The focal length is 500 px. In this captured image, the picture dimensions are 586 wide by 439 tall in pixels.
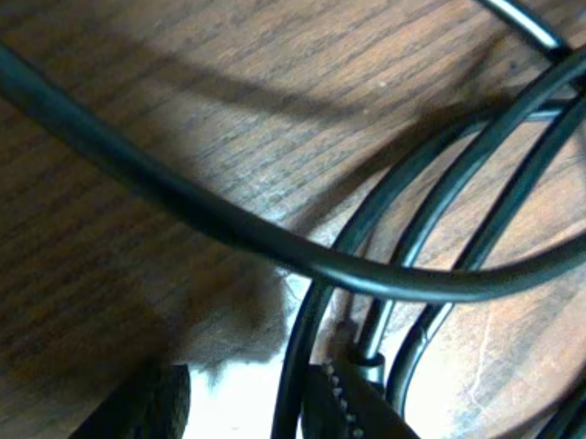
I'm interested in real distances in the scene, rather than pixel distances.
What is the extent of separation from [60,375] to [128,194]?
0.115 feet

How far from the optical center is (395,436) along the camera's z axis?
68 mm

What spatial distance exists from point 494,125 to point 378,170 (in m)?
0.03

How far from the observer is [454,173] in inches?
4.08

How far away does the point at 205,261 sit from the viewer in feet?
0.30

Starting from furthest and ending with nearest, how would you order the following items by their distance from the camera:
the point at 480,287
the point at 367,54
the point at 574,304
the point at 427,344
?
the point at 574,304 → the point at 427,344 → the point at 367,54 → the point at 480,287

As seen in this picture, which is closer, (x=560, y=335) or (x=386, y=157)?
(x=386, y=157)

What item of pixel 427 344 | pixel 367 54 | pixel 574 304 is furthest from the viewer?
pixel 574 304

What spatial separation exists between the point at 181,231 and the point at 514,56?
0.08 meters

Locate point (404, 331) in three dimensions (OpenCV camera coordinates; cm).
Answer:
(2.6, 2.6, 11.9)

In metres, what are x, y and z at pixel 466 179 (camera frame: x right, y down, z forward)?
(0.035, -0.008, 0.104)

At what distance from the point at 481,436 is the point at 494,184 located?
0.07m

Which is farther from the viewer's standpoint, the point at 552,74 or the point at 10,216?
the point at 552,74

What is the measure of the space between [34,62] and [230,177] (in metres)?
0.04

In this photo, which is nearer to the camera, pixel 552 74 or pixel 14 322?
pixel 14 322

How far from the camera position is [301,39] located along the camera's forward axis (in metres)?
0.09

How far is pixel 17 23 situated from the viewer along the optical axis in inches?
2.72

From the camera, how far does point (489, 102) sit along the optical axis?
11.1 centimetres

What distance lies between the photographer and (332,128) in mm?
97

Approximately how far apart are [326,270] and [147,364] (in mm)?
42

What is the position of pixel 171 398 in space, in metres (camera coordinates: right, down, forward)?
(-0.021, 0.031, 0.087)

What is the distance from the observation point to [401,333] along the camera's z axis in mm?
119

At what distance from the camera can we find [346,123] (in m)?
0.10
